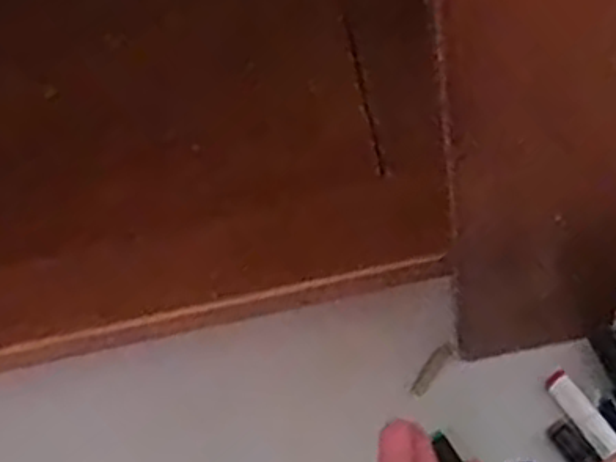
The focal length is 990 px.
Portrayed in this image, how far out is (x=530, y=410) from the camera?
0.59 metres

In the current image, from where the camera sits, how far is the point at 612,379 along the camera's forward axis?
58.0 cm

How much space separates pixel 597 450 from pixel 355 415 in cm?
15.2

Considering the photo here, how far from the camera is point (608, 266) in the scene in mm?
583

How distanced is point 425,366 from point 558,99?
25.9 centimetres

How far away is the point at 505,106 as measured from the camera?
1.328 feet

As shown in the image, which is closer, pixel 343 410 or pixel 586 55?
pixel 586 55

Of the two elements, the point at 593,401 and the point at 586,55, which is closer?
the point at 586,55

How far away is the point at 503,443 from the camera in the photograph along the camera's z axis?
588mm

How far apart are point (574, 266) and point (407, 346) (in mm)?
117

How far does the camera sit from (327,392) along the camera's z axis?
0.63 metres

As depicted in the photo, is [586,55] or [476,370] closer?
[586,55]

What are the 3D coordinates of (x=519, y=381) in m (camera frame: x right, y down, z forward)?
(0.132, 0.094, 0.605)

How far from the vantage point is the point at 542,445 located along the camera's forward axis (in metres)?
0.58

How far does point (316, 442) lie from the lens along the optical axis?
24.54 inches

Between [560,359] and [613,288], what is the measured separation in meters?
0.06

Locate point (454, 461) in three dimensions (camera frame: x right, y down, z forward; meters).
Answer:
(0.087, 0.137, 0.574)

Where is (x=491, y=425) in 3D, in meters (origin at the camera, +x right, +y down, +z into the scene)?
(0.113, 0.120, 0.597)

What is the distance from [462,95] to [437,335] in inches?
9.92

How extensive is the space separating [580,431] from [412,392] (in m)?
0.11

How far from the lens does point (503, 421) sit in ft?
1.95
